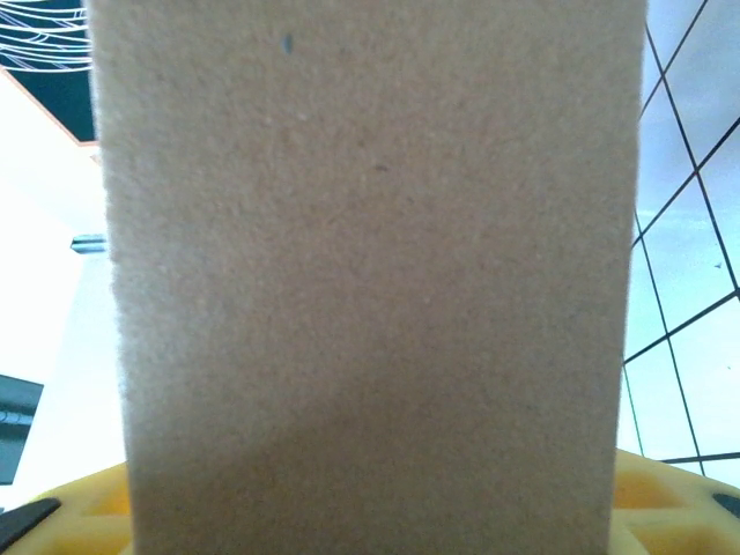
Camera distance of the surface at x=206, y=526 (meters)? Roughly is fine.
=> 0.05 m.
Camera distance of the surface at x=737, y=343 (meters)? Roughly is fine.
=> 0.31 m.
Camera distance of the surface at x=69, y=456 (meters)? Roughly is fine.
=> 0.78 m.
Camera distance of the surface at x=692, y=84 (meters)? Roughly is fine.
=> 0.35 m.
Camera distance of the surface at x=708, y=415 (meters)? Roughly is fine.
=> 0.34 m.
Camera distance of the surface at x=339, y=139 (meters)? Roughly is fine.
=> 0.05 m.
